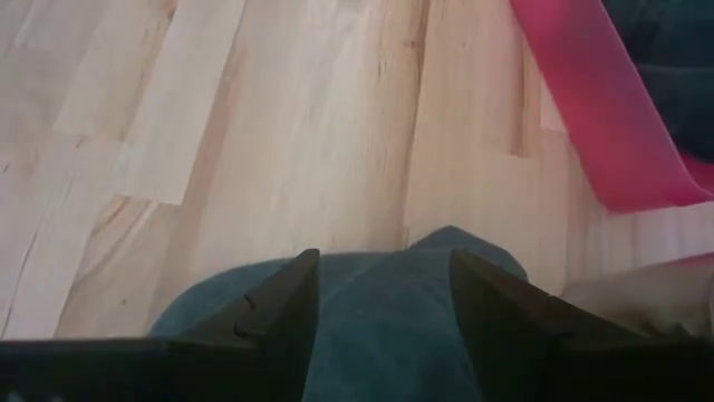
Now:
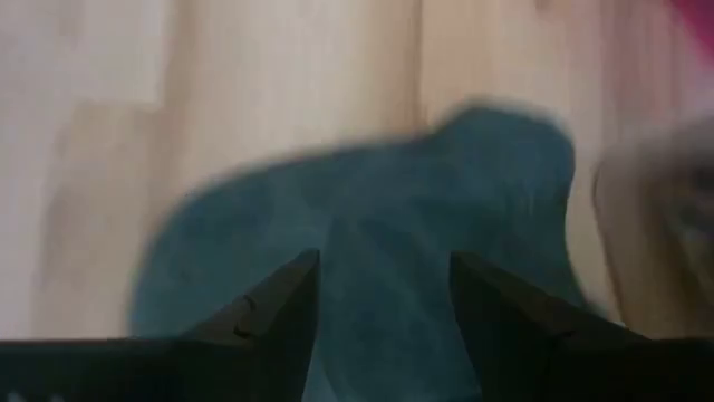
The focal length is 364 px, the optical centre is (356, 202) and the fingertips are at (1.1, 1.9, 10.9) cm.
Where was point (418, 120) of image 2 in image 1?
[400, 241]
